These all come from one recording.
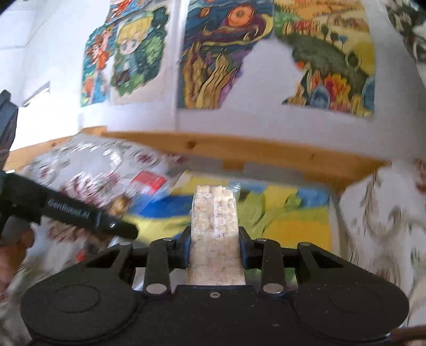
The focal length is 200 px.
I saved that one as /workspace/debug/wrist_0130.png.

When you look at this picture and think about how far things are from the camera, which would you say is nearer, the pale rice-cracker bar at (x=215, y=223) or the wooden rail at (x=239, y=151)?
pale rice-cracker bar
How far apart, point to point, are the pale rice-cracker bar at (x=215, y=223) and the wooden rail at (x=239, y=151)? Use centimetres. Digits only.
33.6
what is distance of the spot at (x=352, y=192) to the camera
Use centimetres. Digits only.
29.9
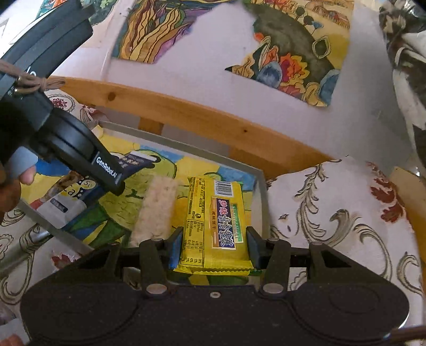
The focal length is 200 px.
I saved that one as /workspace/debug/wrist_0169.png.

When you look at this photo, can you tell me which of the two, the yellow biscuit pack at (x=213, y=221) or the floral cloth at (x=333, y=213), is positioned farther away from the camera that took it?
floral cloth
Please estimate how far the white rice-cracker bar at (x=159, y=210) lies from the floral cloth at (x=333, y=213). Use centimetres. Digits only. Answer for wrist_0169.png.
19.9
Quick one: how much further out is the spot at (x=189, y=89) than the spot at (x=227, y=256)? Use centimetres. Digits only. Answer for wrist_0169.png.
27.8
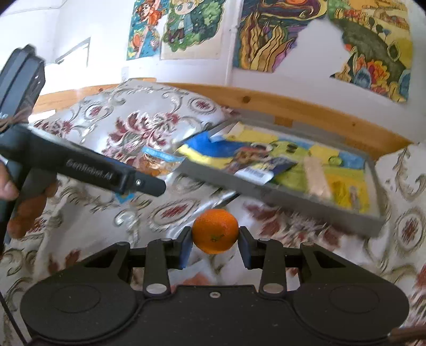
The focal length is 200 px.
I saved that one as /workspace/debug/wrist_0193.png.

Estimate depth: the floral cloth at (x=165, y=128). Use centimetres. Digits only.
40.1
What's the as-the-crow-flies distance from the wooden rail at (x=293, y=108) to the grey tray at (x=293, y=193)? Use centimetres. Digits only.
29.2
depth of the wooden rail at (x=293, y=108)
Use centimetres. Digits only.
44.3
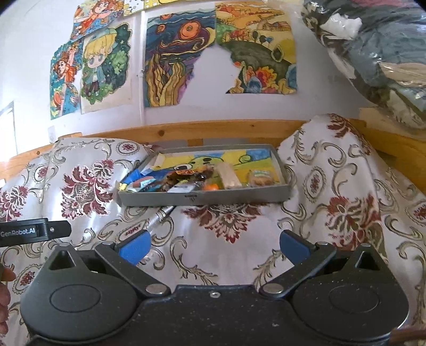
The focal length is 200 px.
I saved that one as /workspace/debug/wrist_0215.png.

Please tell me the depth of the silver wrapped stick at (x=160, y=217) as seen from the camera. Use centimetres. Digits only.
37.2
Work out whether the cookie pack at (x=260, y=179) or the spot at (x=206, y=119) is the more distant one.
spot at (x=206, y=119)
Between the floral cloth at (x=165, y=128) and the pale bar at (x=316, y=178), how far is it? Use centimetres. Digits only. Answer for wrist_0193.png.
30.9
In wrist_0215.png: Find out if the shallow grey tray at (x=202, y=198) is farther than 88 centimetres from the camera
Nope.
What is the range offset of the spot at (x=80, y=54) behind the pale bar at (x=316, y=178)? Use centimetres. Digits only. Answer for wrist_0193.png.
65.4
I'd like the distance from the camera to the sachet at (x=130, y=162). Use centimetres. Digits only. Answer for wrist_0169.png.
24.5
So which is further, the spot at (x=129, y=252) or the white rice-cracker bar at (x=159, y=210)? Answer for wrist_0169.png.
white rice-cracker bar at (x=159, y=210)
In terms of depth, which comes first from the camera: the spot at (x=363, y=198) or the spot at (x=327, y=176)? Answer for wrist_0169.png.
spot at (x=363, y=198)
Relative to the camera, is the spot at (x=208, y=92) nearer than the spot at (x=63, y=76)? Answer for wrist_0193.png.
Yep.
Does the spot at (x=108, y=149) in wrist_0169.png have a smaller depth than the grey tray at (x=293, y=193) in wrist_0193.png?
Nope.
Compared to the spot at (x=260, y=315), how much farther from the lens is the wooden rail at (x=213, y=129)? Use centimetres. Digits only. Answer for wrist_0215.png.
54.5
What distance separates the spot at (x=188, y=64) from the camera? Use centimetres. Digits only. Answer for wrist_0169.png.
37.8
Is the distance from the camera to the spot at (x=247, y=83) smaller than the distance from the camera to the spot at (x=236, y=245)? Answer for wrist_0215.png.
Nope.
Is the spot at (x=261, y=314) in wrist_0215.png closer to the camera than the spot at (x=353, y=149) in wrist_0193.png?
Yep.
